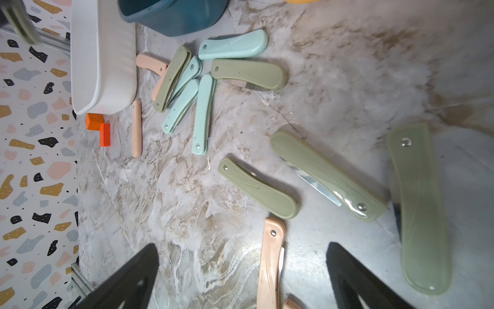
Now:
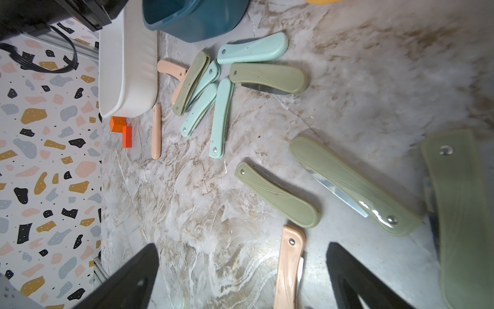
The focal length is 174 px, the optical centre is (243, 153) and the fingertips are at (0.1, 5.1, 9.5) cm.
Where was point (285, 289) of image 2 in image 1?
[268, 279]
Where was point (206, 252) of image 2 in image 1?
[191, 250]
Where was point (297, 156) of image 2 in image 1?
[278, 150]
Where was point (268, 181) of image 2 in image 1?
[250, 176]
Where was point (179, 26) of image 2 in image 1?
[158, 19]
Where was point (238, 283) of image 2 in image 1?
[223, 277]
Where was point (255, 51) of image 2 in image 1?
[236, 47]
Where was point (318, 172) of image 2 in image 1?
[297, 165]
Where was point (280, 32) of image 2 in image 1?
[260, 29]
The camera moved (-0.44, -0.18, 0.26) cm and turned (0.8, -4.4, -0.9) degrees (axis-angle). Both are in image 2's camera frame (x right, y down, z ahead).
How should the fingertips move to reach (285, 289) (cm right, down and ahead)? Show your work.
Same point in image 1: (268, 279)
Lens distortion: small
Without the rotation = (268, 279) rotated by (-0.8, 4.4, 0.9) degrees = (280, 285)
Parallax in x = 280 - 285 = -5 px, too small to triangulate
Estimated depth ~ 15.9 cm
Right of the camera ~ 3.9 cm
Down from the camera ~ 11.6 cm
Offset = (right, down, depth) - fingertips = (3.9, 11.6, 15.9) - (0.1, 5.1, 9.5) = (3.8, 6.5, 6.4) cm
Is that point where the fingertips would close? no
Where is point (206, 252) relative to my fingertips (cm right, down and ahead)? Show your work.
Same point in image 1: (191, 250)
Lens distortion: small
Without the rotation = (191, 250) rotated by (-0.8, 4.4, 0.9) degrees = (203, 251)
Parallax in x = 203 - 206 = -3 px, too small to triangulate
Estimated depth ~ 24.6 cm
Right of the camera ~ -5.1 cm
Down from the camera ~ 13.1 cm
Offset = (right, down, depth) - fingertips = (-5.1, 13.1, 24.6) - (0.1, 5.1, 9.5) = (-5.2, 8.0, 15.1) cm
Is that point where the fingertips would close? no
